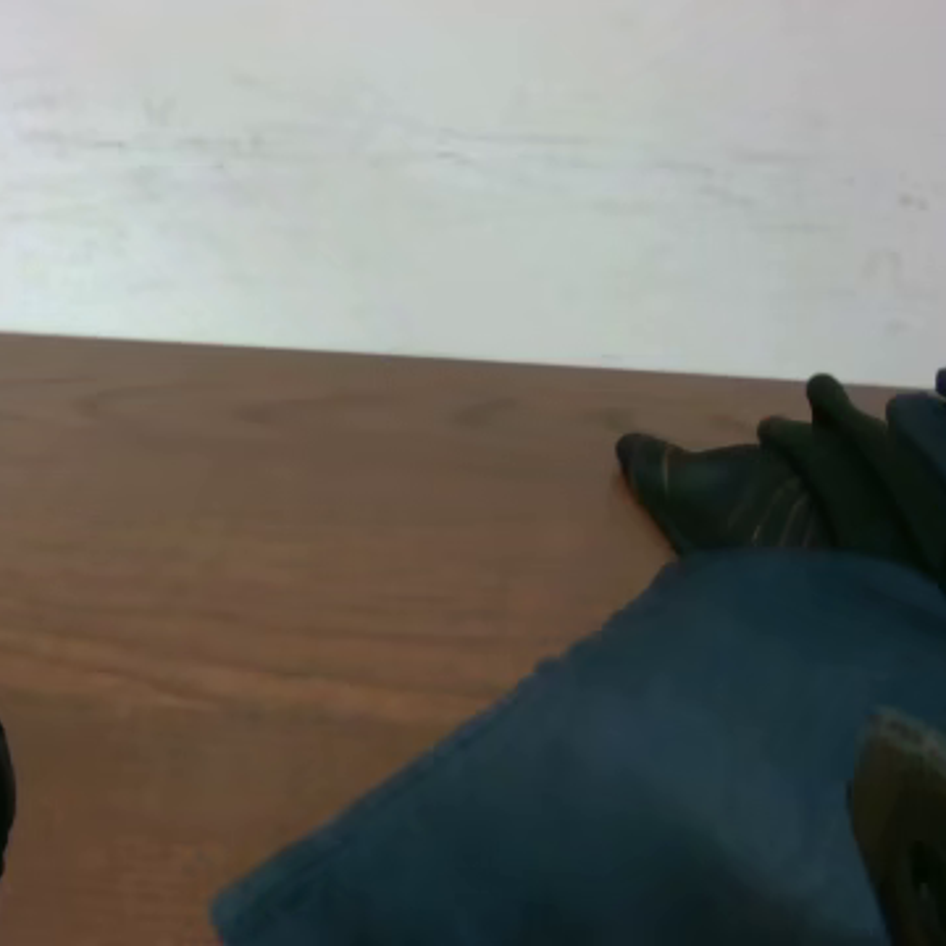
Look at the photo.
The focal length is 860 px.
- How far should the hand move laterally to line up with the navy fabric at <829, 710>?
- Lining my fingers up with the navy fabric at <829, 710> takes a sideways move of 14.2 centimetres to the right.
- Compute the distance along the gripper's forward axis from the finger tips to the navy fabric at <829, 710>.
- Depth-wise, along the approach, the navy fabric at <829, 710> lies in front of the fingers by 16.7 centimetres.
